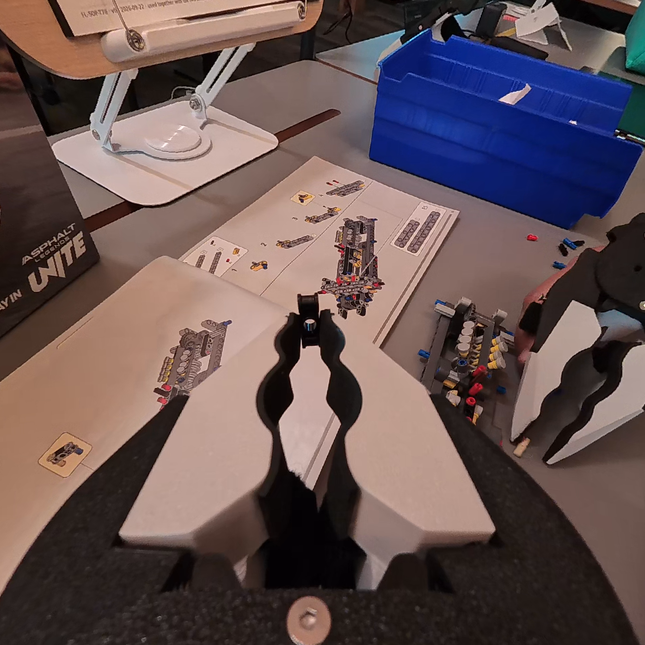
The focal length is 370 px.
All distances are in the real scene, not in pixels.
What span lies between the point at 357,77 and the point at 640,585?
786 millimetres

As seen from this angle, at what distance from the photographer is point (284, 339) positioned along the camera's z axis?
0.123m

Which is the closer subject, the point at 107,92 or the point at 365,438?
the point at 365,438

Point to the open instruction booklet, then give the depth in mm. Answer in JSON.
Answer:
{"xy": [101, 379], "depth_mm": 242}

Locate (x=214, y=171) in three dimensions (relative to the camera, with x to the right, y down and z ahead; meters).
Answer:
(-0.123, -0.166, 0.440)

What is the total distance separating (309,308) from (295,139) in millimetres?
451

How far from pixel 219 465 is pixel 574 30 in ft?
5.689

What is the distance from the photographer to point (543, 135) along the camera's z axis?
415 millimetres

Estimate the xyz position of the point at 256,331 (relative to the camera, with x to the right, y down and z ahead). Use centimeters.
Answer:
(-4.9, 0.9, 27.4)

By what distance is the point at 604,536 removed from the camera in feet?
0.734

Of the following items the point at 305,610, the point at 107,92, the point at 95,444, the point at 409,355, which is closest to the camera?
the point at 305,610

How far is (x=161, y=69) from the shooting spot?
2363mm

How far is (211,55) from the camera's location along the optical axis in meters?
2.178

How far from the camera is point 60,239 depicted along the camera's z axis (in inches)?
11.04

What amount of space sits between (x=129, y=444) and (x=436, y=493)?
6.5 centimetres

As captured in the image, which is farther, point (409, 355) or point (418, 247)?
point (418, 247)

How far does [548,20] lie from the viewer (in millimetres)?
1115

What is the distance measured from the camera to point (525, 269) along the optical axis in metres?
0.402
